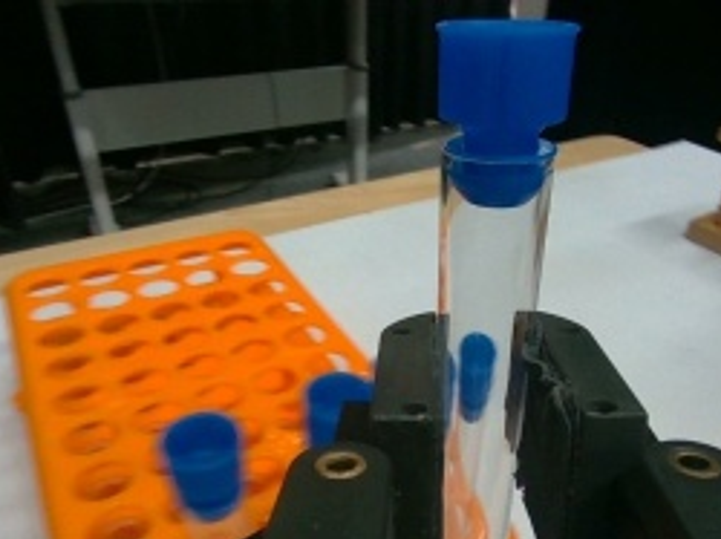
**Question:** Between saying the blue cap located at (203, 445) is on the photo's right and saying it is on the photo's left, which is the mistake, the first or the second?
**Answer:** the first

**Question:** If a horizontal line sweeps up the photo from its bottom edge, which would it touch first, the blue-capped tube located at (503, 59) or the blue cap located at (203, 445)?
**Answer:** the blue cap

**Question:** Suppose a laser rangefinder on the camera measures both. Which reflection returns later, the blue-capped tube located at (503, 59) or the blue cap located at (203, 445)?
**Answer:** the blue cap

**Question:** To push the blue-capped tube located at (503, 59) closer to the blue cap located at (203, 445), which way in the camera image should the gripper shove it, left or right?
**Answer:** left

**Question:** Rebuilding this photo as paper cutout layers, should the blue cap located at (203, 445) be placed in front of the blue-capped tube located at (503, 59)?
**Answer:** no

